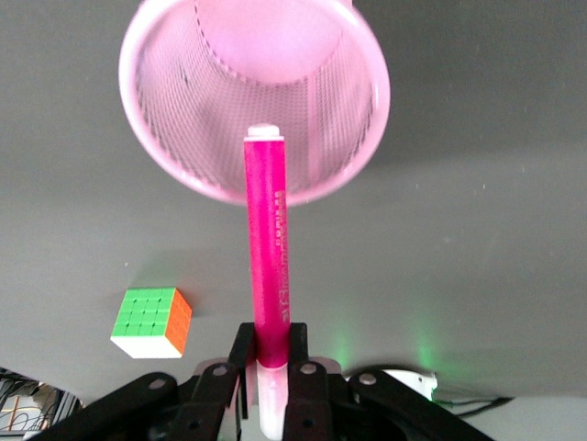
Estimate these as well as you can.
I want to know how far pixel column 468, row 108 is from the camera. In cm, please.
Estimated at 23 cm.
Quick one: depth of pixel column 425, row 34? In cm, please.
It's about 19 cm away.
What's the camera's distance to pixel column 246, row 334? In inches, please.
6 in.
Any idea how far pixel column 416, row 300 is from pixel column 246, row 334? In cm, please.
About 32 cm.
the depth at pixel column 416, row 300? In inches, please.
Approximately 16 in.
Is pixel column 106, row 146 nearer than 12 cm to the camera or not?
No.
